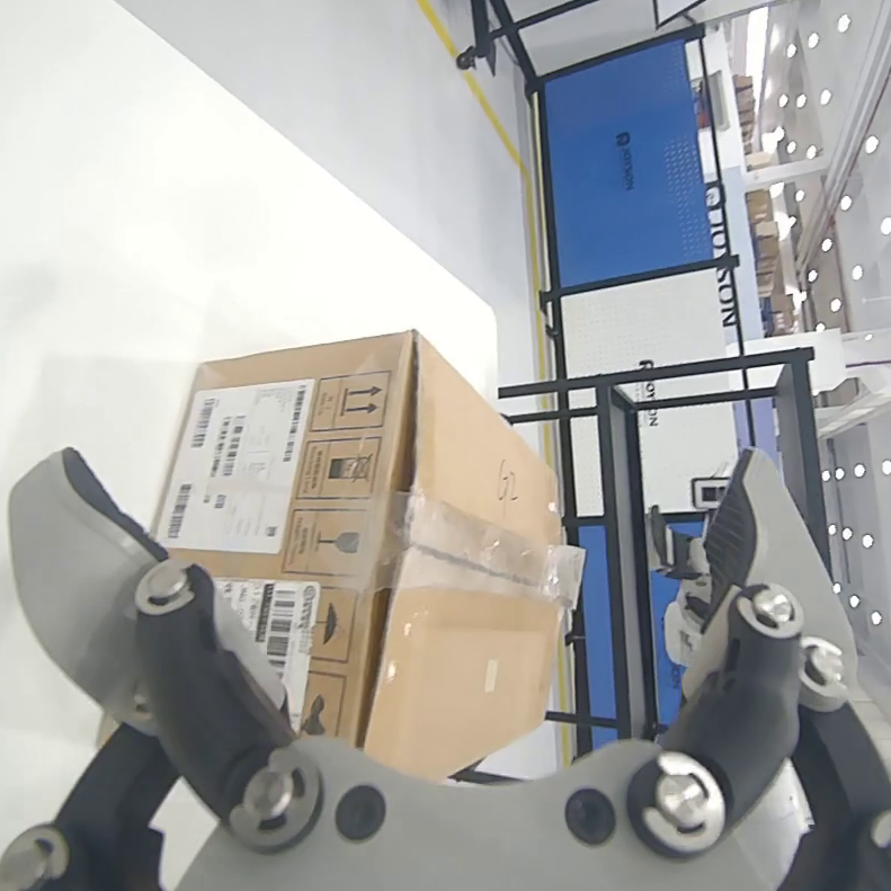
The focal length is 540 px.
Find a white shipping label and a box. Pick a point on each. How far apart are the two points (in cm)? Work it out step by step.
White shipping label: at (232, 483), depth ≈ 30.2 cm
Box: at (372, 520), depth ≈ 26.1 cm
Difference across the image ≈ 8.9 cm
Depth difference = 30.2 − 26.1 = 4.1 cm
Total distance = √(difference across the image² + depth difference²) = √(8.9² + 4.1²) = 9.8 cm
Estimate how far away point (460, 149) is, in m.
2.451
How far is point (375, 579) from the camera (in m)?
0.250
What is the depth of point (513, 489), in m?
0.405
